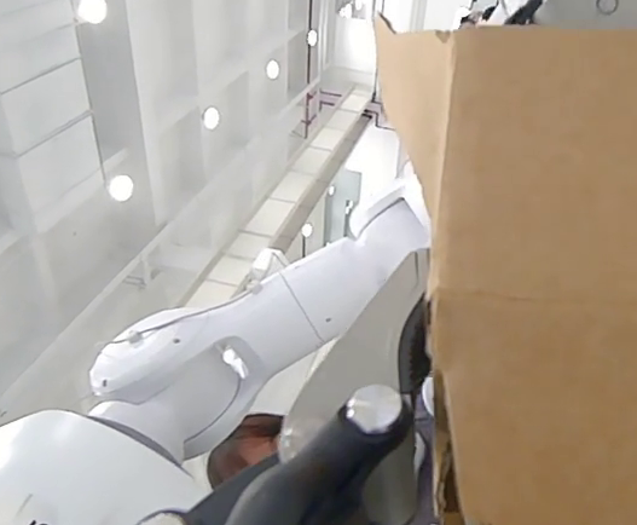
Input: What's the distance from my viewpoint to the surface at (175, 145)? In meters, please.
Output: Depth: 6.139 m.
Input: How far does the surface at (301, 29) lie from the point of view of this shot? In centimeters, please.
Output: It's roughly 742.0 cm from the lens.
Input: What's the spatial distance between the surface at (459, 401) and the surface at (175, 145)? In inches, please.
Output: That's roughly 250.3 in.
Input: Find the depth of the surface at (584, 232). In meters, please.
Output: That's 0.070 m.
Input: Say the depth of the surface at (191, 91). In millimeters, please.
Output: Close to 6109 mm.
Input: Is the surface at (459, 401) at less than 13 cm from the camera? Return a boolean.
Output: true
